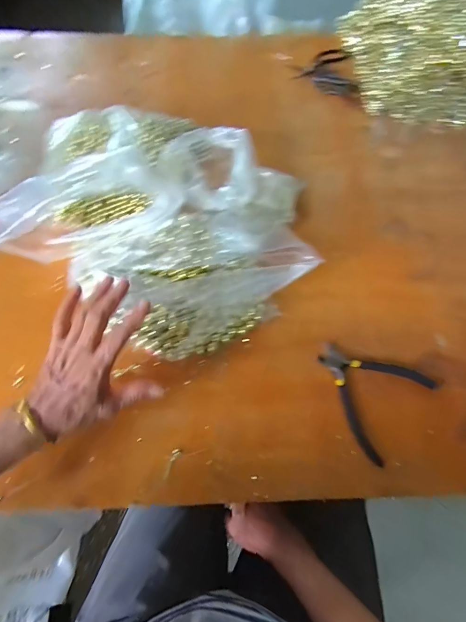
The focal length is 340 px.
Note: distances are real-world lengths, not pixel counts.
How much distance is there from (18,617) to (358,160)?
1067mm

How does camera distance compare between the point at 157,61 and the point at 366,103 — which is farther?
the point at 157,61

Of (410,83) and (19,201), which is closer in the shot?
(19,201)

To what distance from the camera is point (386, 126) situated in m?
0.623

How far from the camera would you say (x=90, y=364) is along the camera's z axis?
32.0cm

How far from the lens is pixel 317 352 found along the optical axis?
1.484ft

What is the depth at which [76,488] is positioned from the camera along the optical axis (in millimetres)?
382

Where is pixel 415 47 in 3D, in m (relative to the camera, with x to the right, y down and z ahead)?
(0.329, -0.476, 0.596)

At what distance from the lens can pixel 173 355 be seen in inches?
17.28

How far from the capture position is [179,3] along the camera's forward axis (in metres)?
1.102

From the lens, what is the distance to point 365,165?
595 mm

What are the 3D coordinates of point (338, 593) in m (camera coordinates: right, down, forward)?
(0.112, 0.299, 0.372)

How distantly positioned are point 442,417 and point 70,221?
58.1cm

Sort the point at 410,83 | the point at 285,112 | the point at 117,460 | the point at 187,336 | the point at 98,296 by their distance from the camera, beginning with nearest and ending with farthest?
the point at 98,296 → the point at 117,460 → the point at 187,336 → the point at 410,83 → the point at 285,112

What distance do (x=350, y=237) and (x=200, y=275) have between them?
0.248m

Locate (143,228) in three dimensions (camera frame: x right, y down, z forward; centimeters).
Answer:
(-12.3, -11.3, 45.8)

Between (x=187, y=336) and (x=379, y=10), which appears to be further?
(x=379, y=10)

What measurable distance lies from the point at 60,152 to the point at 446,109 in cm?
68.1

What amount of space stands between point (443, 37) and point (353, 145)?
0.222 meters

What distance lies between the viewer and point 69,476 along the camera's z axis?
0.386 metres

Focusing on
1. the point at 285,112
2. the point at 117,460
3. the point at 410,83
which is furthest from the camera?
the point at 285,112

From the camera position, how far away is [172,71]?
70.6 centimetres

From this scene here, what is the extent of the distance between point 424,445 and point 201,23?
4.462 ft
